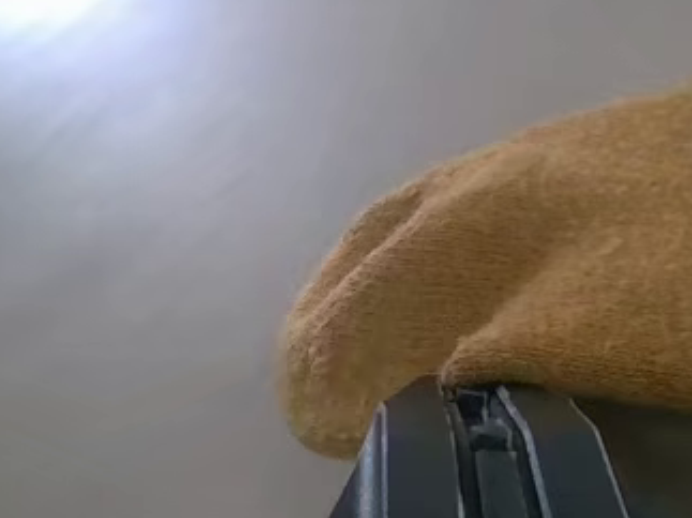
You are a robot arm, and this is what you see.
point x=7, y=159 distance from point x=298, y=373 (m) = 0.251
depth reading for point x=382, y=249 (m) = 0.117
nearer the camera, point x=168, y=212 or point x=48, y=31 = point x=168, y=212
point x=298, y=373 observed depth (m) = 0.122
